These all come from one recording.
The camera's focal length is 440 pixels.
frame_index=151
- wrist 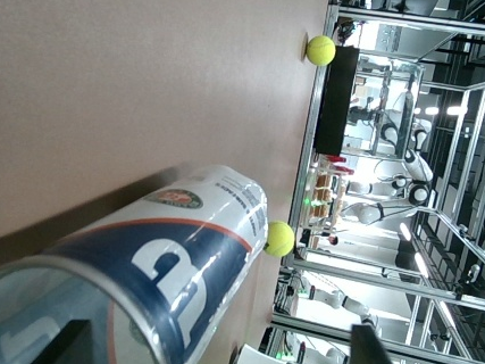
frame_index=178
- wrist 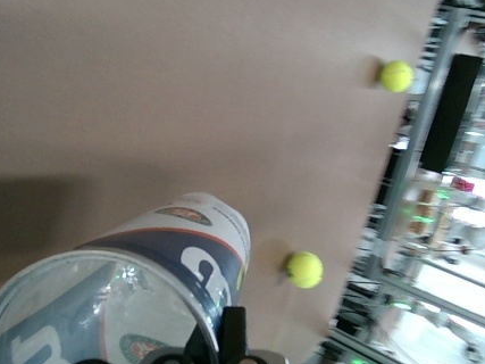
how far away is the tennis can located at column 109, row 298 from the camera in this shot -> 20.6cm.
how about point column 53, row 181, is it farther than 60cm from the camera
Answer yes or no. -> No.
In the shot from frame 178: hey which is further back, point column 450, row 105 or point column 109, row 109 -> Point column 450, row 105.
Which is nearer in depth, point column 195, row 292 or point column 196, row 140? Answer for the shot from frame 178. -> Point column 195, row 292.
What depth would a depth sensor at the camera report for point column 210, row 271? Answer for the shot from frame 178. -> 16.1cm.
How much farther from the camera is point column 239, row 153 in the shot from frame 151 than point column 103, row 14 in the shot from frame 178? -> 20.5cm.
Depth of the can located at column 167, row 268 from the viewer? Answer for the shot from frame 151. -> 16.0cm.
